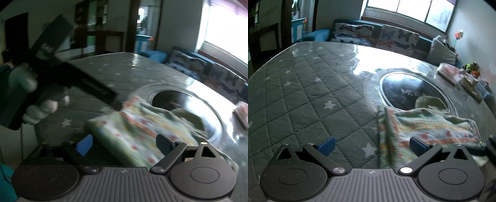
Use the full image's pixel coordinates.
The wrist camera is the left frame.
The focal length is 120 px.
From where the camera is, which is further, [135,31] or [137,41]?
[137,41]

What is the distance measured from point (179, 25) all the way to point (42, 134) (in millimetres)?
2308

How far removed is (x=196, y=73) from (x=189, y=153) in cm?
182.4

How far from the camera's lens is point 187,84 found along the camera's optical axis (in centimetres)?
45.7

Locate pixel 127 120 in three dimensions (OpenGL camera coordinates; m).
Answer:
(0.007, -0.026, -0.221)

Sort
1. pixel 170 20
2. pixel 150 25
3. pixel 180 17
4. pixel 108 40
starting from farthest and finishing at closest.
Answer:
1. pixel 150 25
2. pixel 108 40
3. pixel 170 20
4. pixel 180 17

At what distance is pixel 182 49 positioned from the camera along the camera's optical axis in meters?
1.60

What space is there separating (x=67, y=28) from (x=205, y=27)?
110.63 inches

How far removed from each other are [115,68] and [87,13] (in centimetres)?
431.4

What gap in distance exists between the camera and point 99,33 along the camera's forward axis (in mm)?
2552

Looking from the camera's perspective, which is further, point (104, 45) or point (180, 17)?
point (104, 45)

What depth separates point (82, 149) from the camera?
0.10 metres

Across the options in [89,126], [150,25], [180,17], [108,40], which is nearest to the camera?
[89,126]

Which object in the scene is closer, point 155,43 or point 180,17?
point 180,17

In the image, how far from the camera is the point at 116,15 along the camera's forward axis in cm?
225.4

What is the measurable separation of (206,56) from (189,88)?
1.90m

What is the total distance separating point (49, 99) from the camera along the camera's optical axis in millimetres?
144

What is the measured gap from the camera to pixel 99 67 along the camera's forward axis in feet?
1.59

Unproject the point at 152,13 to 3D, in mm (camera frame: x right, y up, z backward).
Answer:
(1025, 3332, -2984)

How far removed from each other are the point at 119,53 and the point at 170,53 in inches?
56.10

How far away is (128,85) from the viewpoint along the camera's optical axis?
0.38 metres

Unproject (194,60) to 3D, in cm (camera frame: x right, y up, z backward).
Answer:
(109.2, 72.6, -143.4)

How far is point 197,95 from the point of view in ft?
1.29
